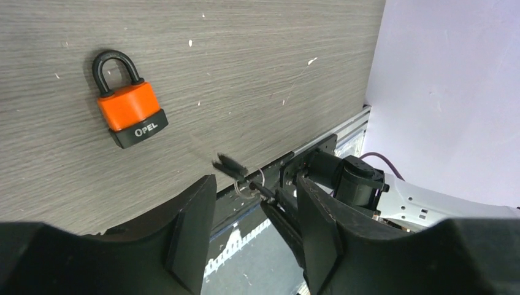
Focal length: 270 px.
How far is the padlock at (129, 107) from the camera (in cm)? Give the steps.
Actual size ≈ 7.2 cm
Edges: (102, 52), (145, 139)
Apparent size = √((145 - 102)² + (139 - 52)²) = 97 px
Depth = focal length × actual size / apparent size = 270 × 7.2 / 97 = 20.0 cm
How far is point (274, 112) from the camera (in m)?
0.40
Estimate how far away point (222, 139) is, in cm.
33.2
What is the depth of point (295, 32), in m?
0.37
